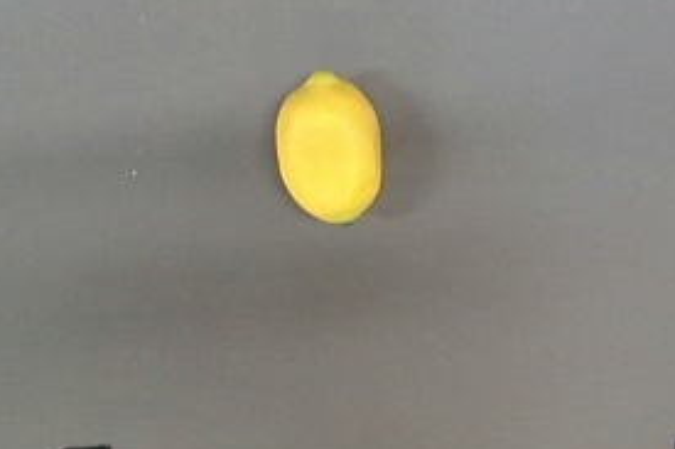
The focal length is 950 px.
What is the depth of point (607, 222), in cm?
59.9
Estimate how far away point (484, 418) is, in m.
0.622
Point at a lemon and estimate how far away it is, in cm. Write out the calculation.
Pixel: (330, 128)
Opposite edges: (323, 72), (333, 221)
Apparent size = √((333 - 323)² + (221 - 72)²) = 149 px
Physical size ≈ 8.8 cm
Depth = focal length × physical size / apparent size = 950 × 8.8 / 149 = 56.1 cm
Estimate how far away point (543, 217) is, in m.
0.601
